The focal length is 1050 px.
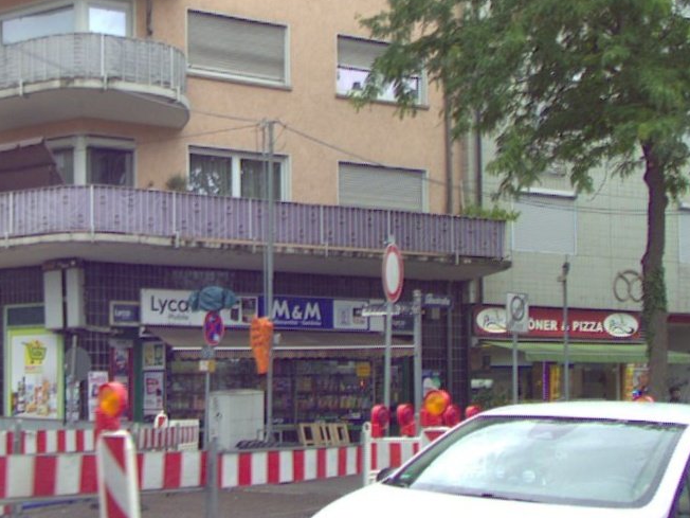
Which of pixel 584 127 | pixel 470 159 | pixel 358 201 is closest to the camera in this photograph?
pixel 584 127

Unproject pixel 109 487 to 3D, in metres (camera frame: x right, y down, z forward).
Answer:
(-1.43, 1.35, 6.30)

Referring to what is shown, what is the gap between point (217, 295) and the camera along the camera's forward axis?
1848 centimetres

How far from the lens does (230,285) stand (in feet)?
60.6

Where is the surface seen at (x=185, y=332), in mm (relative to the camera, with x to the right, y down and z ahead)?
(-3120, 1363, 20679)

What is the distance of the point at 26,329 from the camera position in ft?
67.5

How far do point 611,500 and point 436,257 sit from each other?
18788 mm

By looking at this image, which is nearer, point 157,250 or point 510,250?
point 157,250

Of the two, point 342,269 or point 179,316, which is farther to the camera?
point 342,269

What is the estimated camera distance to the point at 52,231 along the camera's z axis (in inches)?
743

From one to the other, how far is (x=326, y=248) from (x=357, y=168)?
10.5 feet

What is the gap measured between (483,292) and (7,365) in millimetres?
11186

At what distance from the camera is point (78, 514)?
11.5 metres

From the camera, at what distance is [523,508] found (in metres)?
4.79

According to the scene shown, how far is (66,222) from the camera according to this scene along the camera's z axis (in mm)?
18936

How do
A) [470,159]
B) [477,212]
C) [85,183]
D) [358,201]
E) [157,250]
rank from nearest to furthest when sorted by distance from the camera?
[85,183] < [157,250] < [358,201] < [477,212] < [470,159]

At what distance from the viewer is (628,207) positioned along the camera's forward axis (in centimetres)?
2870

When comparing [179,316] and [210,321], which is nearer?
[210,321]

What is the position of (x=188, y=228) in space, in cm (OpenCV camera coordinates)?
(-297, -60, 2010)

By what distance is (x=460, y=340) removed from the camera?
25529 mm

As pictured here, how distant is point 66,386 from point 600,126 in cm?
1041

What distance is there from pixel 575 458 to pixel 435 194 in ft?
63.5

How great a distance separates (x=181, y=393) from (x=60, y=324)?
3.97m
